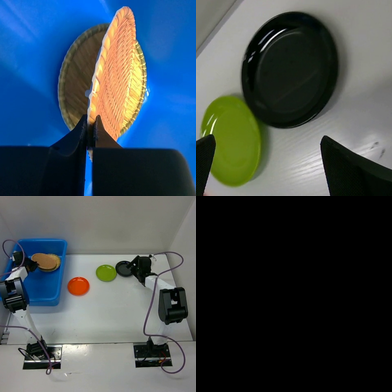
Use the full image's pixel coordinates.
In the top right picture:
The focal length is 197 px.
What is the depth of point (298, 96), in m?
0.26
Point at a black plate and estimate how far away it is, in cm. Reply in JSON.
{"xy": [289, 69], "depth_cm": 26.5}
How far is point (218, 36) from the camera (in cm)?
36.0
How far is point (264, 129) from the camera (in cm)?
29.8
